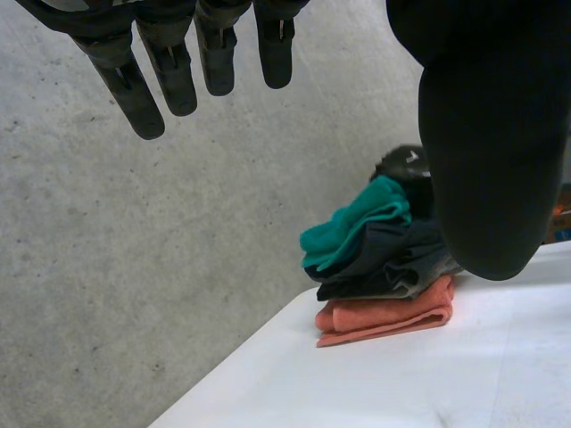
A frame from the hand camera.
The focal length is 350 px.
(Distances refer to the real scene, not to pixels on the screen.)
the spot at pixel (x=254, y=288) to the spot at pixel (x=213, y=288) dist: 4.6 in.
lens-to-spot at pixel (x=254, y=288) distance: 33.9 in.
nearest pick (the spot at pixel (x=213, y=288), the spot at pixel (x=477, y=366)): The spot at pixel (x=477, y=366).
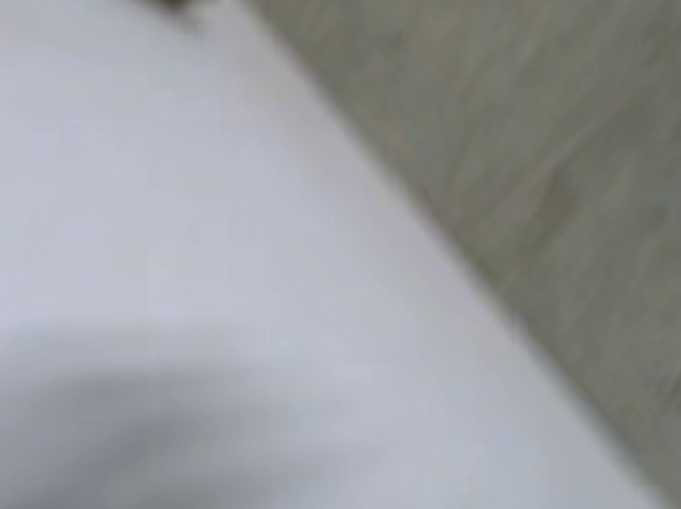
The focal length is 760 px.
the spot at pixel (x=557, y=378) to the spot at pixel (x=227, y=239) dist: 14.6 in.
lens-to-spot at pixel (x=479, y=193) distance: 28.3 in.
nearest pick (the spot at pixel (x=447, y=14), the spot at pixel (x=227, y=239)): The spot at pixel (x=227, y=239).
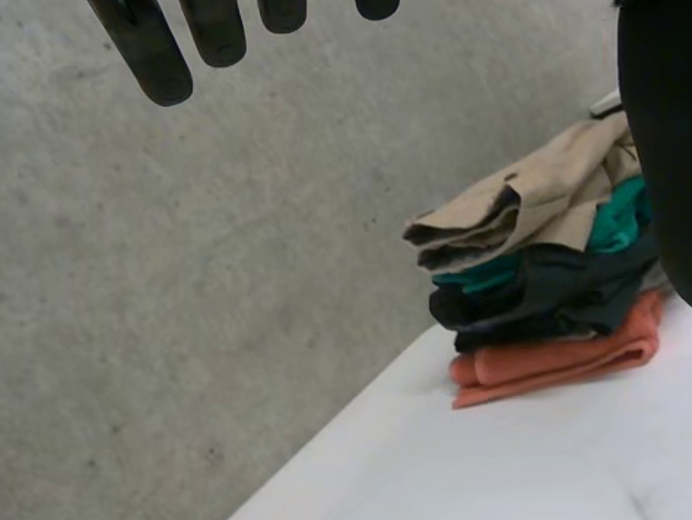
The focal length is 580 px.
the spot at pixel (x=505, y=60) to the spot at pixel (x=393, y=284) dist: 29.6 in.
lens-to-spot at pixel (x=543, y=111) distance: 56.5 in.
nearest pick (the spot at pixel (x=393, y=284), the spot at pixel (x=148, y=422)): The spot at pixel (x=148, y=422).
